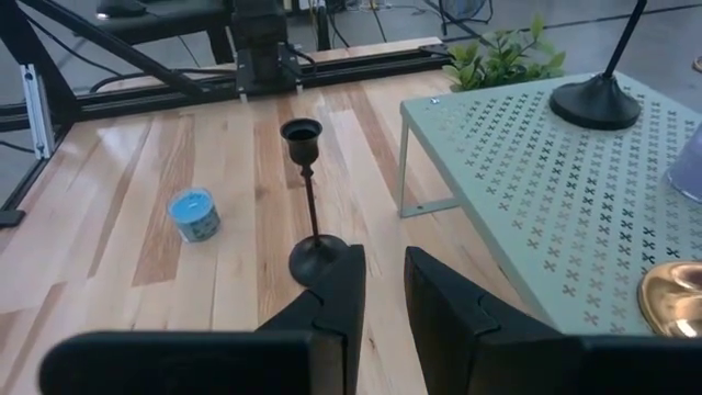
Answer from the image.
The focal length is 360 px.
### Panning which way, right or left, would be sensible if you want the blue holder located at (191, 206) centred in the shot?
Left.

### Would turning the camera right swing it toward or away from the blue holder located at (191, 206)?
Away from.

